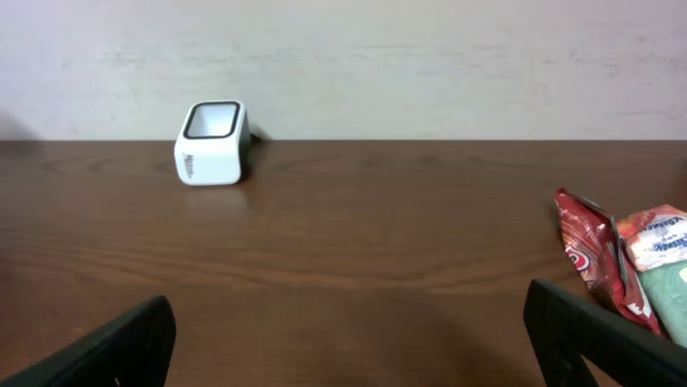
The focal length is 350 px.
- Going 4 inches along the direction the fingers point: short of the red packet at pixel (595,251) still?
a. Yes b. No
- a
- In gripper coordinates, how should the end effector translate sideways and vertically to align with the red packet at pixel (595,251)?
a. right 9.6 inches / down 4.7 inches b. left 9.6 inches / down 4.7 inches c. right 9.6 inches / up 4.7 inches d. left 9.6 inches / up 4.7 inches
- a
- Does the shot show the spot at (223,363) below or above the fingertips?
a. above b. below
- b
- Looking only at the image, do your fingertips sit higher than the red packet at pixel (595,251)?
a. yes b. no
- b
